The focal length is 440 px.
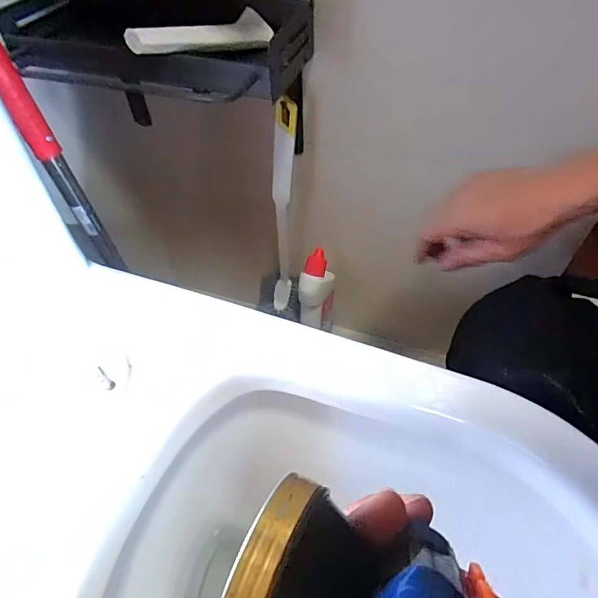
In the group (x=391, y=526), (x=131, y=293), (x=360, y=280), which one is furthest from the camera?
(x=360, y=280)

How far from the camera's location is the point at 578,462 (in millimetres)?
308

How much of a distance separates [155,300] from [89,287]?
0.07m

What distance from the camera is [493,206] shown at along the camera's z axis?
37.4cm

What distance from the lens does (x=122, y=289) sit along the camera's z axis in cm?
42.1

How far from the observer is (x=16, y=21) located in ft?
1.51

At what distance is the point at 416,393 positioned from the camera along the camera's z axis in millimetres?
345

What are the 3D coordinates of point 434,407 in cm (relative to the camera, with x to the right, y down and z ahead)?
(10.5, 8.4, 33.9)

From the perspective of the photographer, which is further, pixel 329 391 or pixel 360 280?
pixel 360 280

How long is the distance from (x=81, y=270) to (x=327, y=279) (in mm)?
345

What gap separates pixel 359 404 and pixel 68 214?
1.302 feet

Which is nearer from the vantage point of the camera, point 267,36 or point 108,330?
point 108,330

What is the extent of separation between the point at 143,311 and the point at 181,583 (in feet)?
0.82

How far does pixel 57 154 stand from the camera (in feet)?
1.50

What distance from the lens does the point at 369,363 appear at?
35.7 centimetres

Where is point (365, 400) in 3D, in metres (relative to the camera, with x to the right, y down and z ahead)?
(0.052, 0.079, 0.346)

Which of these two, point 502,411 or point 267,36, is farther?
point 267,36

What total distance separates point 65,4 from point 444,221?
0.47 m

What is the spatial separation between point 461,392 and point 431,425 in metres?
0.04

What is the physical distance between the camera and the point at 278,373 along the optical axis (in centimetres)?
36.3

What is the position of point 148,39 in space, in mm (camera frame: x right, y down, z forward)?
(-134, -232, 388)

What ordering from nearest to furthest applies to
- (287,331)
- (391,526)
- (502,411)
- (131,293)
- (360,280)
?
(391,526)
(502,411)
(287,331)
(131,293)
(360,280)

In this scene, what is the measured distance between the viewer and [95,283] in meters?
0.42
